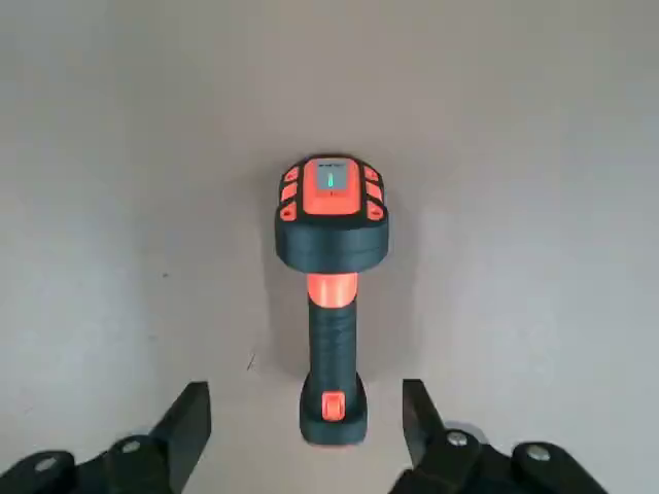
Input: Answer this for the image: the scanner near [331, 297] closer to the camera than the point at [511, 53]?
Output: Yep
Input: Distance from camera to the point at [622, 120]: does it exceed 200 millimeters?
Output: Yep
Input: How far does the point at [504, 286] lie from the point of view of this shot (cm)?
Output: 31.5 centimeters
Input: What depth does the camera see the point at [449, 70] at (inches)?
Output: 11.1 inches
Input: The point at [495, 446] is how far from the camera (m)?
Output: 0.344 meters
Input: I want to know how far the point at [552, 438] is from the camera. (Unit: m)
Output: 0.342 meters
